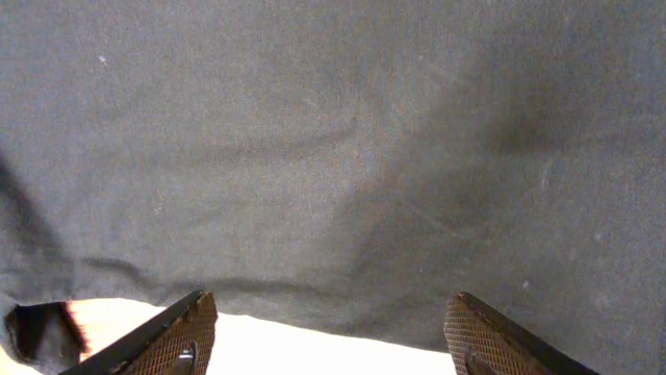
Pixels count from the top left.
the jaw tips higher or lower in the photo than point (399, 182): lower
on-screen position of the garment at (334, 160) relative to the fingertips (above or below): above
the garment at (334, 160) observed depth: 7 in
